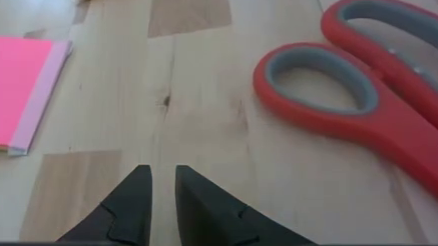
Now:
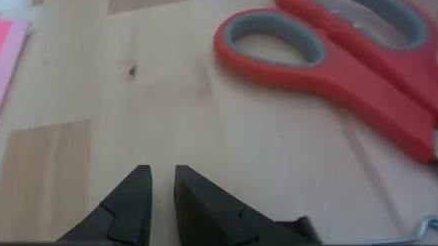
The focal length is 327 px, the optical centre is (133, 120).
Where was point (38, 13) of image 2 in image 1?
[79, 32]
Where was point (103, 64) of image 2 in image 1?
[138, 91]
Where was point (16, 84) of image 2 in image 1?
[53, 106]
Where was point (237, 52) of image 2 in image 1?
[275, 91]
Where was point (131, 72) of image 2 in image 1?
[165, 102]
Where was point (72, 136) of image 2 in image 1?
[102, 166]
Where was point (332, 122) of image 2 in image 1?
[379, 179]
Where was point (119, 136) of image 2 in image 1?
hidden
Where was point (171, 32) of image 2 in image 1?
[210, 61]
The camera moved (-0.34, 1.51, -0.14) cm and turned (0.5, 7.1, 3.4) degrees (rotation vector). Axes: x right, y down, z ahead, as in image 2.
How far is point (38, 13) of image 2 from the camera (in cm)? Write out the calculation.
Same point in image 1: (79, 32)
Lens distortion: small
With the camera's turn undone = (79, 32) rotated by (-0.5, -7.1, -3.4) degrees = (31, 37)
Shift in y = 37 - 13 = 24 px
Pixels from centre = 37 - 120 = -83 px
Depth = (focal length * move down - pixels from centre * move ahead) / shift = (327 * 1.51 - (-83) * (-0.14)) / 24 = (493.77 - 11.62) / 24 = 482.15 / 24 = 20.1 cm
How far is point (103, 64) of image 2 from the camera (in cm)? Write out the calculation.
Same point in image 1: (138, 91)
Lens distortion: small
With the camera's turn undone = (138, 91) rotated by (-0.5, -7.1, -3.4) degrees = (96, 95)
Shift in y = 95 - 64 = 31 px
Pixels from centre = 95 - 120 = -25 px
Depth = (focal length * move down - pixels from centre * move ahead) / shift = (327 * 1.51 - (-25) * (-0.14)) / 31 = (493.77 - 3.5) / 31 = 490.27 / 31 = 15.8 cm
